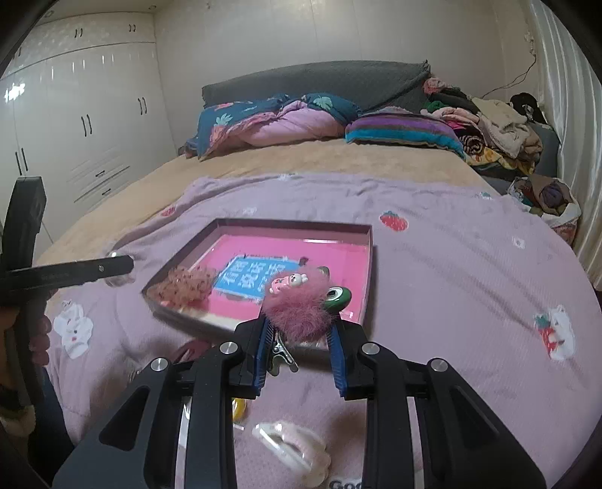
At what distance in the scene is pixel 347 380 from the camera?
63 mm

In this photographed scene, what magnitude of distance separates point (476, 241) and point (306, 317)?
0.392 m

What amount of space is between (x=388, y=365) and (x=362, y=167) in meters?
0.768

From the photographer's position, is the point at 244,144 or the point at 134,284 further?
the point at 244,144

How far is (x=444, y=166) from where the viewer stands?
28.13 inches

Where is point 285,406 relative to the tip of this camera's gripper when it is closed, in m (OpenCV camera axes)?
(-0.014, 0.115, 0.054)

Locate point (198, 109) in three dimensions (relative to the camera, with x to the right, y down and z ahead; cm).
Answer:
(-116.5, -160.2, 214.9)

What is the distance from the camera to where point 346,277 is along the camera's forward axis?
32.2 cm

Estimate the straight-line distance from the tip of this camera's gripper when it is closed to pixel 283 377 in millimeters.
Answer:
125

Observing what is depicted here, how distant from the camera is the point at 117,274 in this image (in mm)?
174

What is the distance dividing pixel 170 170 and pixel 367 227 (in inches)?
51.94

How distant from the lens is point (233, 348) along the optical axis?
0.242 feet

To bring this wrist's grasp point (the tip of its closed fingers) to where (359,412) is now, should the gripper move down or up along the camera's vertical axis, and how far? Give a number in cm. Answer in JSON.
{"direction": "down", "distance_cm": 11.5}

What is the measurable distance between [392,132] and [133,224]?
1.168m

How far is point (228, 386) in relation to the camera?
0.198 feet

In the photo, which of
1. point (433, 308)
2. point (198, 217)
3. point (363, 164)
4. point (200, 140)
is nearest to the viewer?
point (433, 308)

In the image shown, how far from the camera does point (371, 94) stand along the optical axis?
1551 mm

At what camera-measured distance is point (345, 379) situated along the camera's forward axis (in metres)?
0.064

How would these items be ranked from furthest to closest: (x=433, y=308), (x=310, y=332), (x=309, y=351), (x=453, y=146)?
(x=453, y=146), (x=433, y=308), (x=309, y=351), (x=310, y=332)

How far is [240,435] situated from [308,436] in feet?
0.232

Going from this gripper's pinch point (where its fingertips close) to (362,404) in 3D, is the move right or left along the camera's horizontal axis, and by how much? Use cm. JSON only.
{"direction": "right", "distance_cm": 5.8}

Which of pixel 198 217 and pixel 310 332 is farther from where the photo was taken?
pixel 198 217

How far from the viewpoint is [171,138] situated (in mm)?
2443

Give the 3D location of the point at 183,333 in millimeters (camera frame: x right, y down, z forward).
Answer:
(-153, 114, 262)

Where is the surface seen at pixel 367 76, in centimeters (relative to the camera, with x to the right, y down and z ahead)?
(57.8, -144.2, 149.6)

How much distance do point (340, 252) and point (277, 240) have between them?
4.68 inches
